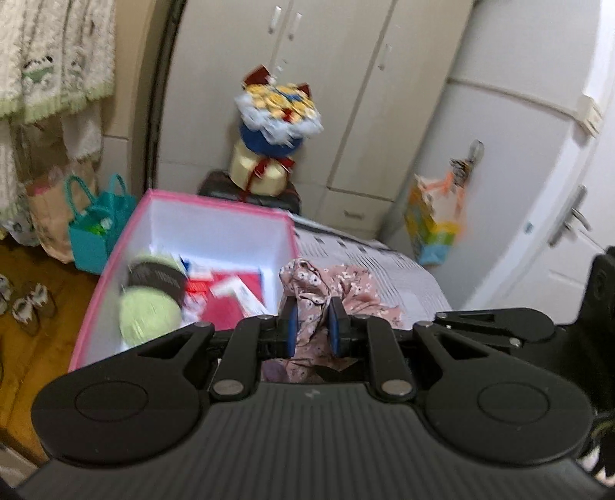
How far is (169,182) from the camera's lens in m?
1.02

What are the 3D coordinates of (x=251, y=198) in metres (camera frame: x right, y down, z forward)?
(-0.188, -0.124, 0.901)

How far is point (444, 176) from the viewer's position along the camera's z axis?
100.3 centimetres

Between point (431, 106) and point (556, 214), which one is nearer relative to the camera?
point (556, 214)

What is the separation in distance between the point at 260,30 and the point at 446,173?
2.776ft

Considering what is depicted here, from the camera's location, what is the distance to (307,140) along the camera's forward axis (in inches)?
41.30

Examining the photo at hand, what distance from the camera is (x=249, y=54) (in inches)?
31.73

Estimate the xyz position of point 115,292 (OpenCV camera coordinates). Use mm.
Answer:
(-198, 56, 239)

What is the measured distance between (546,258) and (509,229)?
0.717 ft

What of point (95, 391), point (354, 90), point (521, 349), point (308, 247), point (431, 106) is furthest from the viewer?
point (431, 106)

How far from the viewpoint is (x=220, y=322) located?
0.28 metres

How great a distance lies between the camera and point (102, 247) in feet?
2.51

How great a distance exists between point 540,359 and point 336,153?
1069mm

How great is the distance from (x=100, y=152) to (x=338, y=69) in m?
1.03

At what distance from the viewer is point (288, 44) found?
2.660ft

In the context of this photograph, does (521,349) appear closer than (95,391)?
No

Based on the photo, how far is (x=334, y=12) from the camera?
0.76 metres

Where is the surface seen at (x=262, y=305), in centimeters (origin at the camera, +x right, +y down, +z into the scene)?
(-5.9, 8.4, 34.4)

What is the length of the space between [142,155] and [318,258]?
1.06 metres

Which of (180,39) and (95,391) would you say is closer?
(95,391)

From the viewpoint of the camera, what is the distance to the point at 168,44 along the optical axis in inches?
30.78

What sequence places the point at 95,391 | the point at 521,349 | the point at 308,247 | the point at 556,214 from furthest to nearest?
the point at 556,214, the point at 308,247, the point at 521,349, the point at 95,391

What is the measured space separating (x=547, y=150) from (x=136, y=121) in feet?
4.77
